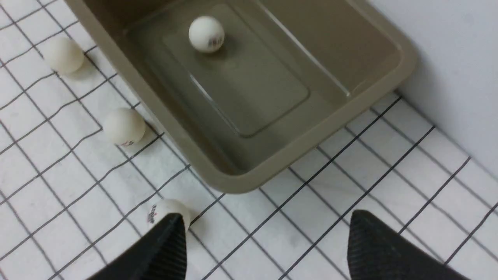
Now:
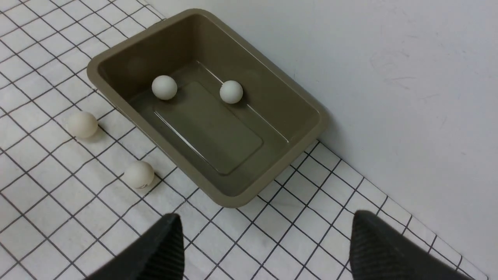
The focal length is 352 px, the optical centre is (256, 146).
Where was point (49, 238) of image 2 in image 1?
[9, 201]
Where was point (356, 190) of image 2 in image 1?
[454, 177]
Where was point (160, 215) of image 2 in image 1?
[150, 186]
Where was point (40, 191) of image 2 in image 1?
[5, 139]
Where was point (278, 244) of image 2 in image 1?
[315, 246]
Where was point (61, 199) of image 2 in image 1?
[29, 150]
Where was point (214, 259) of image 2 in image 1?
[217, 255]
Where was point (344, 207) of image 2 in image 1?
[431, 202]
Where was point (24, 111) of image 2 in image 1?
[3, 35]
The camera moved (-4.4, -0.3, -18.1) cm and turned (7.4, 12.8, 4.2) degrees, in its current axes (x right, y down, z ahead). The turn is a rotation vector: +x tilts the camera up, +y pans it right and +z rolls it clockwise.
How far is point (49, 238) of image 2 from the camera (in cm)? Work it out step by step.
Same point in image 1: (9, 201)
Lens distortion: small
Corrected for the turn = (9, 201) rotated by (-7.4, -12.8, -4.2) degrees = (-138, 293)
Shift in x = -138 - 49 = -187 px
Pixels from centre = -138 - 256 = -394 px
Depth = (focal length * move right - pixels from centre * move ahead) / shift = (352 * (-4.4) - (-394) * (-18.1)) / (-187) = (-1548.8 - 7131.4) / (-187) = -8680.2 / (-187) = 46.4 cm
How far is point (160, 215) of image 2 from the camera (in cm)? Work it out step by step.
Same point in image 1: (150, 186)
Lens distortion: small
Corrected for the turn = (150, 186) rotated by (-7.4, -12.8, -4.2) degrees = (58, 252)
Shift in x = 58 - 160 = -102 px
Pixels from centre = 58 - 256 = -198 px
Depth = (focal length * move right - pixels from centre * move ahead) / shift = (352 * (-4.4) - (-198) * (-18.1)) / (-102) = (-1548.8 - 3583.8) / (-102) = -5132.6 / (-102) = 50.3 cm
